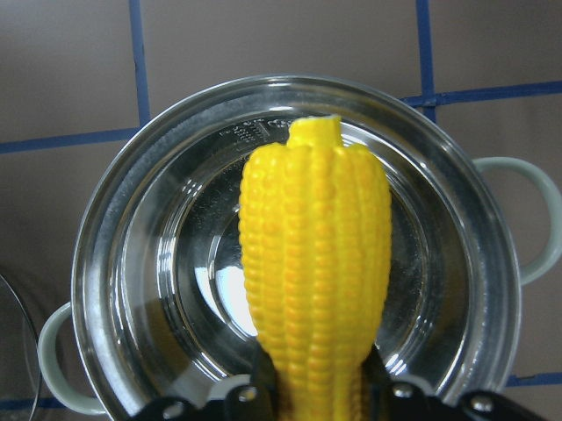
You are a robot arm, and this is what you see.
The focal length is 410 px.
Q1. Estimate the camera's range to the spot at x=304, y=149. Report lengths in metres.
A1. 0.14 m.

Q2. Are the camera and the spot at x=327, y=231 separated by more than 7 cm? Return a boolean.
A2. True

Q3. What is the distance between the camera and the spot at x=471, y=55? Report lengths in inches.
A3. 13 in.

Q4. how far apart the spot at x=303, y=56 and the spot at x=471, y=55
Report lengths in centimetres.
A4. 14 cm.

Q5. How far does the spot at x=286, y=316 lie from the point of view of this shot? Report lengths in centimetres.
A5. 14 cm.

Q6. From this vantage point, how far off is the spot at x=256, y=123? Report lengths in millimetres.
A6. 242 mm.

